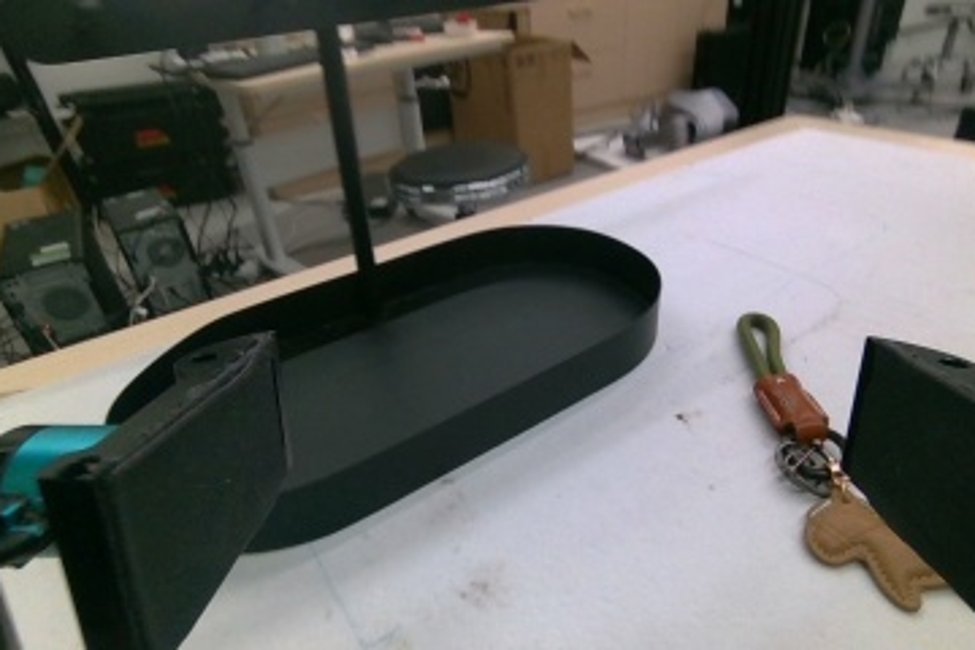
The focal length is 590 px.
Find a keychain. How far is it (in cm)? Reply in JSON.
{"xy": [851, 534], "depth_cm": 21.6}
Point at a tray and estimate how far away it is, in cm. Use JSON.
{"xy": [513, 320], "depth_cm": 36.3}
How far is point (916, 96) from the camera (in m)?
3.170
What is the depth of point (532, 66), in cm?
211.2
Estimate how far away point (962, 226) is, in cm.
43.4
